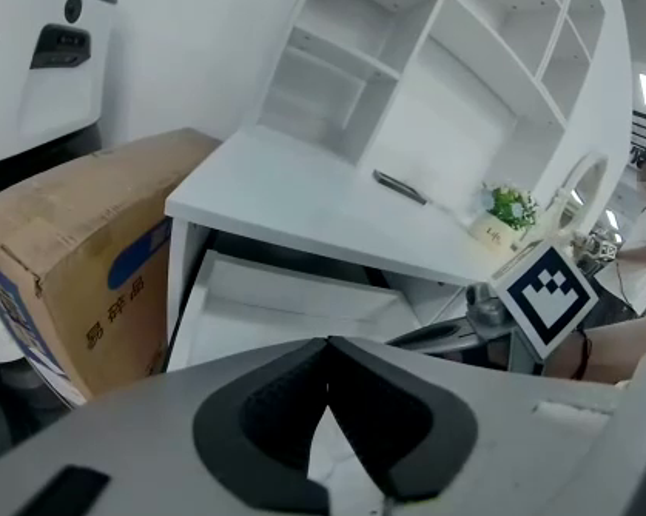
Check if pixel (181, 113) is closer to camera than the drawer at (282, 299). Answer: No
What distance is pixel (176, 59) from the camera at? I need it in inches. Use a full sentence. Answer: Pixel (176, 59) is at a depth of 18.2 in.
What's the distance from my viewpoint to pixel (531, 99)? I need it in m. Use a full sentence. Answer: The range from the camera to pixel (531, 99) is 0.518 m.
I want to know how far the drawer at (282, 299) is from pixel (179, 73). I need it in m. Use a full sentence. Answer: The vector from the drawer at (282, 299) to pixel (179, 73) has a length of 0.713 m.
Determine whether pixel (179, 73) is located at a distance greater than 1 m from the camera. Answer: No
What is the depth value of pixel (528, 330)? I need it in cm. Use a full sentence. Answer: Relative to the camera, pixel (528, 330) sits at a depth of 12.6 cm.
